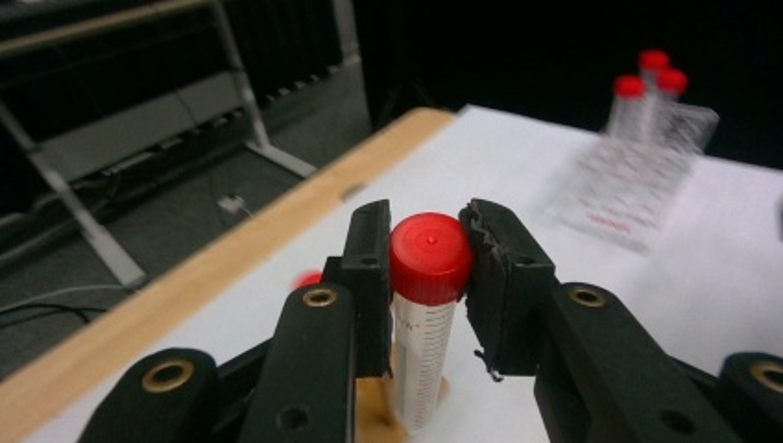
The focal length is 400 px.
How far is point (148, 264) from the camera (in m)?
1.35
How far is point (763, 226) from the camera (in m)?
0.37
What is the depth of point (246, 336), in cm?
33.9
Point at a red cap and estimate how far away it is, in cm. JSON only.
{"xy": [431, 246], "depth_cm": 9.0}
